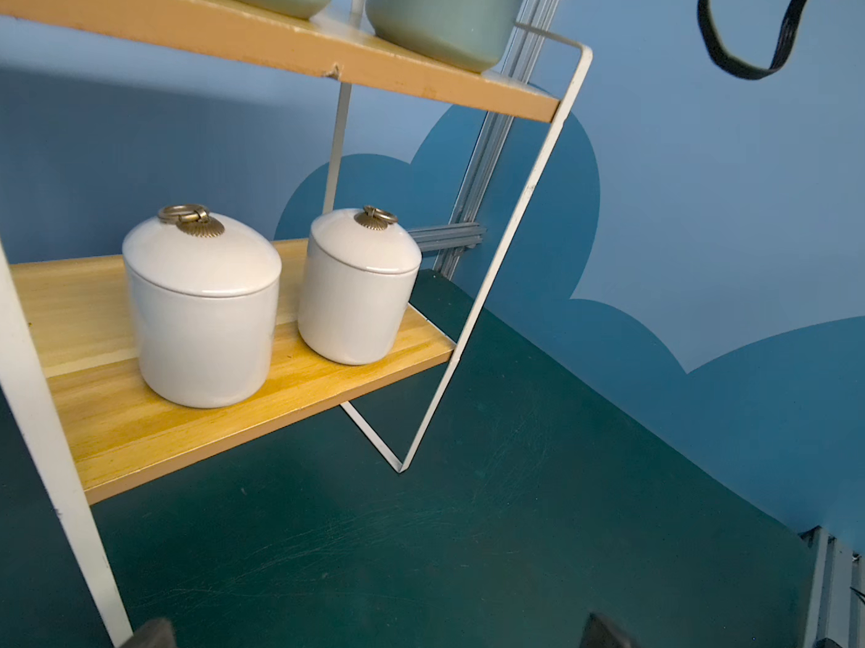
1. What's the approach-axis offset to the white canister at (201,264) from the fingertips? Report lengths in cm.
12.9 centimetres.
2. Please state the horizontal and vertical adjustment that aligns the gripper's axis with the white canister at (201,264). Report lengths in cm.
8.0 centimetres to the left / 5.0 centimetres up.
